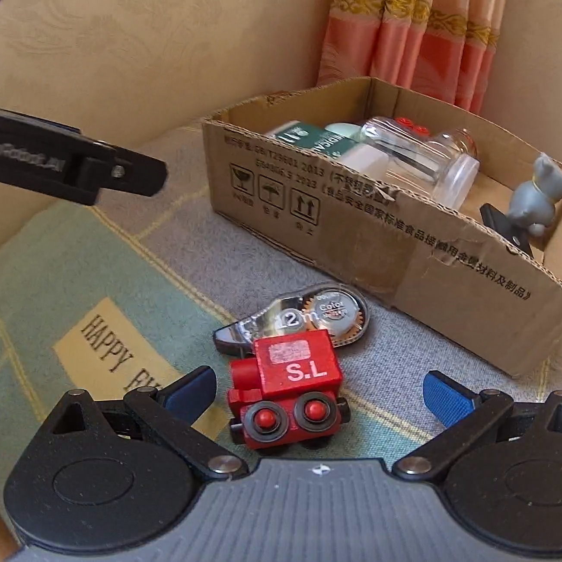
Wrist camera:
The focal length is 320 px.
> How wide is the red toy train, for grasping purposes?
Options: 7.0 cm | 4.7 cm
4.7 cm
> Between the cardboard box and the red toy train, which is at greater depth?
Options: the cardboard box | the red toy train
the cardboard box
